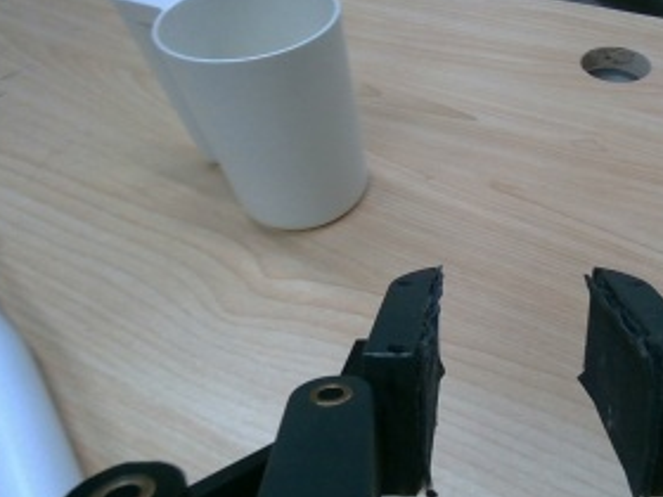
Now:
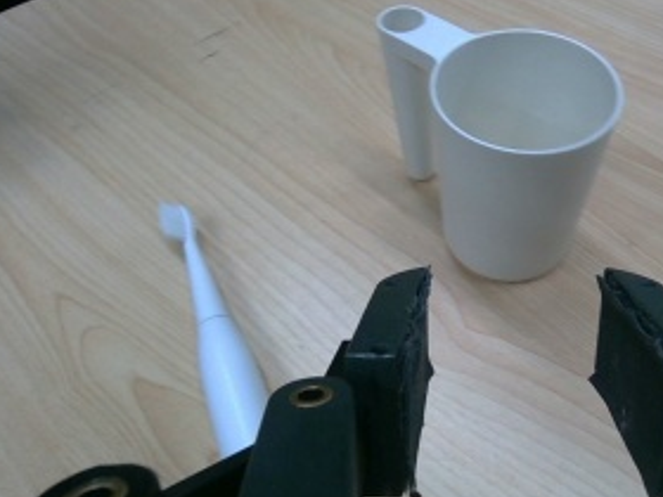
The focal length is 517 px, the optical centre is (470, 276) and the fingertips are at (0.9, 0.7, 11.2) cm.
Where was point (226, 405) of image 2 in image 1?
out of view
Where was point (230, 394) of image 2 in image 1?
out of view
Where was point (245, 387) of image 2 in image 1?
[13, 382]
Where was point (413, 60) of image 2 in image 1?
[143, 17]
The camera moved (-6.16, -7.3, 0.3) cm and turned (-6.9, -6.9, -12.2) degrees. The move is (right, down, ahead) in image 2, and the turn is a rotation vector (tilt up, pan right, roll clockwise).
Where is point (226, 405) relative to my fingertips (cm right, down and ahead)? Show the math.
Same point in image 1: out of view, so can't triangulate
Depth ≈ 21.3 cm
Right of the camera = (x − centre x) × depth / focal length = (226 − 470) × 21.3 / 517 = -10.1 cm
Down from the camera = (y − centre y) × depth / focal length = (405 − 276) × 21.3 / 517 = 5.3 cm
From the fingertips = (right, down, depth) − fingertips = (-10.1, 5.3, 21.3) − (0.9, 0.7, 11.2) = (-11.0, 4.6, 10.1) cm
Between the fingers? no
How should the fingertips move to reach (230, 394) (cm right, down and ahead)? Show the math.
Same point in image 1: out of view, so can't triangulate
Depth ≈ 21.5 cm
Right of the camera = (x − centre x) × depth / focal length = (230 − 470) × 21.5 / 517 = -10.0 cm
Down from the camera = (y − centre y) × depth / focal length = (394 − 276) × 21.5 / 517 = 4.9 cm
From the fingertips = (right, down, depth) − fingertips = (-10.0, 4.9, 21.5) − (0.9, 0.7, 11.2) = (-10.9, 4.2, 10.3) cm
Between the fingers? no
